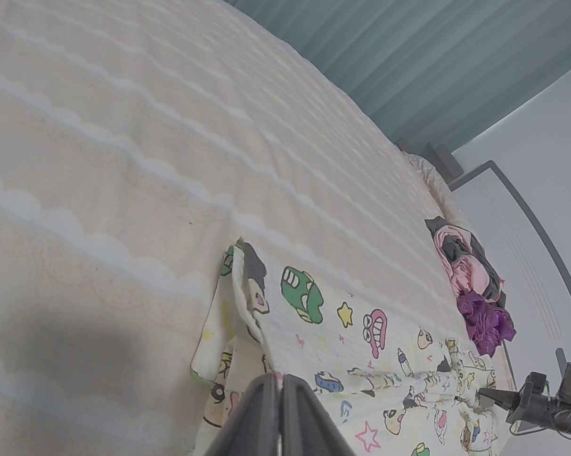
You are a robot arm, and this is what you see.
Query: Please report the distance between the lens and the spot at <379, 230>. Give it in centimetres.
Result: Approximately 39.0 cm
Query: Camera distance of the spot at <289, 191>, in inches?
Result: Approximately 10.4 in
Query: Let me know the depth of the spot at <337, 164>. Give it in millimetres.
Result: Approximately 420 mm
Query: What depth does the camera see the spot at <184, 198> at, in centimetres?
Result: Approximately 16.6 cm
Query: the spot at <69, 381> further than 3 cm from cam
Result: Yes
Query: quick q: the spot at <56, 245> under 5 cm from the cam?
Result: No
